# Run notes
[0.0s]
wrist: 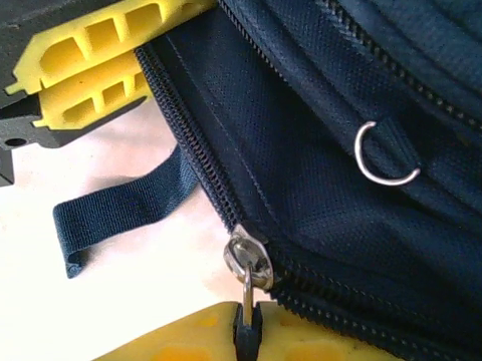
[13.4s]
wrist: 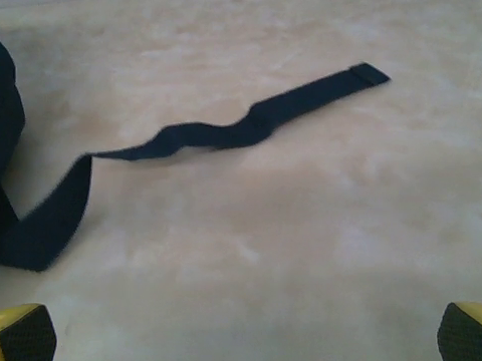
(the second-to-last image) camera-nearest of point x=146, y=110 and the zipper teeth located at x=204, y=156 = The zipper teeth located at x=204, y=156
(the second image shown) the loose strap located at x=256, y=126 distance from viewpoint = 0.233 m
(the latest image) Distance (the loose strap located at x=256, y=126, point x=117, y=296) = 0.120 m
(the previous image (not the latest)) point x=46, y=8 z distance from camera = 0.081 m
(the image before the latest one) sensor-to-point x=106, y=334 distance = 0.193 m
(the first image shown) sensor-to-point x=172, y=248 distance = 0.180 m
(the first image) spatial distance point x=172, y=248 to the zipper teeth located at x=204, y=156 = 0.090 m
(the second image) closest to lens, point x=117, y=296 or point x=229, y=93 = Point x=117, y=296
